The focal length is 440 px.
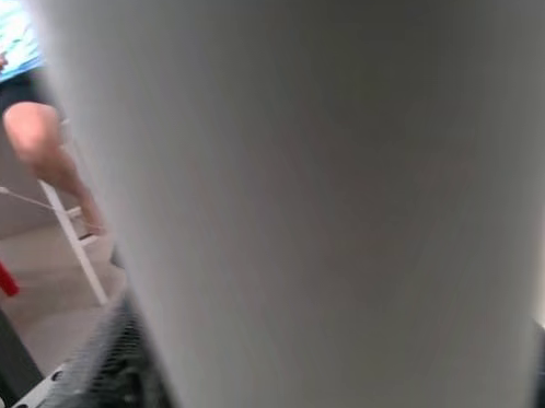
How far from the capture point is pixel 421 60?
41mm

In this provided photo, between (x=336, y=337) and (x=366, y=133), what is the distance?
2.4 centimetres

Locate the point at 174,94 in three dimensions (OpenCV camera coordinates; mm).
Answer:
(-10, -11, 44)

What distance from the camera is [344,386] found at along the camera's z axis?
0.06 m

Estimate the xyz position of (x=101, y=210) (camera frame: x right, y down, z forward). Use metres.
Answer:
(-0.023, 0.001, 0.057)

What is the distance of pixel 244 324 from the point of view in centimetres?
5.3

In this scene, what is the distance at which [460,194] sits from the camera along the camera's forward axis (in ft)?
0.15

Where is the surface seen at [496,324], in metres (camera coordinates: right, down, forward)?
(0.027, 0.015, 0.053)

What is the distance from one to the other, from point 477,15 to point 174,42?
0.092 ft

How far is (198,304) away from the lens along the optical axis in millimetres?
54

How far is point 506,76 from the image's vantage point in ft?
0.14

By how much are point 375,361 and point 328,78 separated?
1.33 inches

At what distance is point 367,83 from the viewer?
0.137 ft

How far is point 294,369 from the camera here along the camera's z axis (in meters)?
0.05

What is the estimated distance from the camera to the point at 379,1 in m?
0.04

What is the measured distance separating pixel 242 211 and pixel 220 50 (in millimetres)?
16

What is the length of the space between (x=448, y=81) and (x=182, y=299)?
39 millimetres
